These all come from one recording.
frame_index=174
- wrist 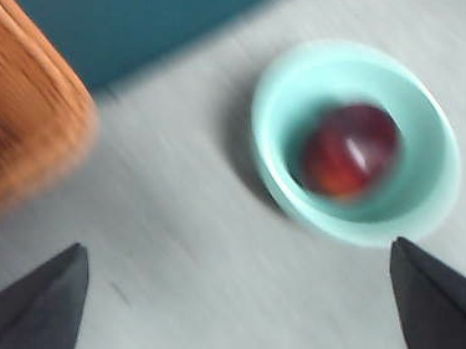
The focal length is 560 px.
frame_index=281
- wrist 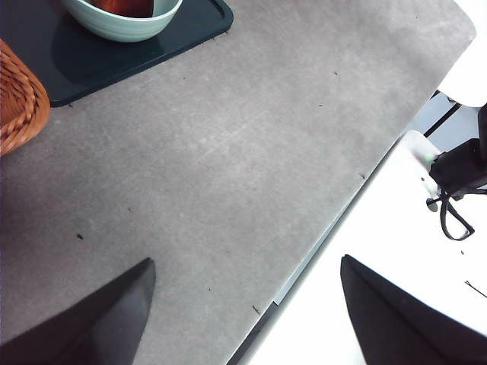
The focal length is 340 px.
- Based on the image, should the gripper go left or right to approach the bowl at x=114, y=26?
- Left
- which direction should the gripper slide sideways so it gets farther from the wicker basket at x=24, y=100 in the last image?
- Right
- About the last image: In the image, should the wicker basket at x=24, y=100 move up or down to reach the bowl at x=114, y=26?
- Up
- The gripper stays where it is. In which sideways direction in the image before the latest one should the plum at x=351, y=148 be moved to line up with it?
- Left
